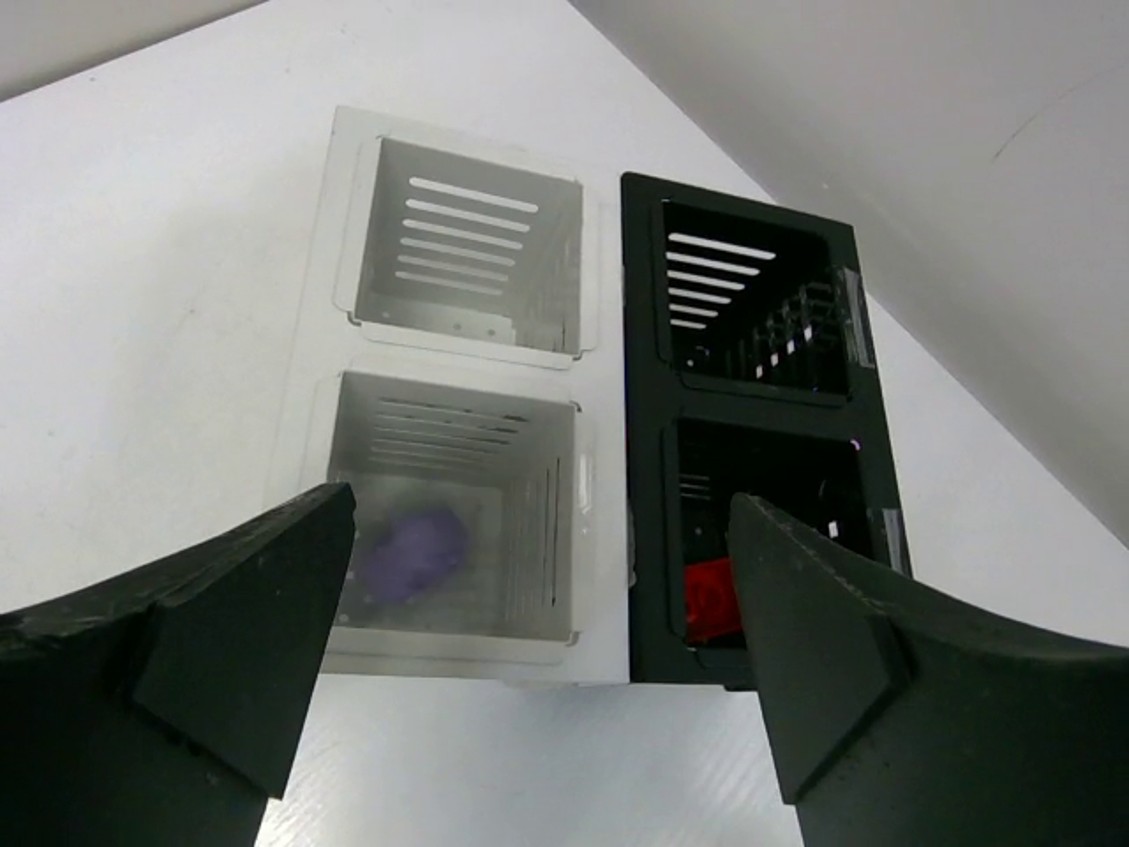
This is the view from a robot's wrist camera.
Operator: Left or right: which way does the purple lego at 417,547 travel to reach the white container at 600,530 in this shot?
Robot: right
Operator: From the camera's view, compared with the black container at 644,406, is the purple lego at 417,547 right or left?
Robot: left
Operator: From this view, does the purple lego at 417,547 appear narrower than 6cm? Answer yes or no.
Robot: yes
Operator: To put the purple lego at 417,547 at the black container at 644,406, which way in the frame must it move? Answer with up or down.
Robot: up
Operator: Seen in the photo, is the purple lego at 417,547 positioned left or right of the red lego at 710,597?
Robot: left
